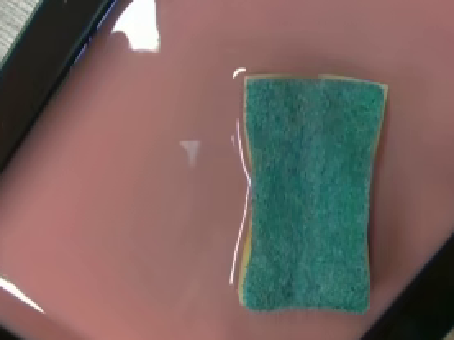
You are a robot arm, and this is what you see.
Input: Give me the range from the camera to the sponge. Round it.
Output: about 20 centimetres
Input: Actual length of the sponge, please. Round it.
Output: about 9 centimetres
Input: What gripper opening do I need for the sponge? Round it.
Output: about 4 centimetres
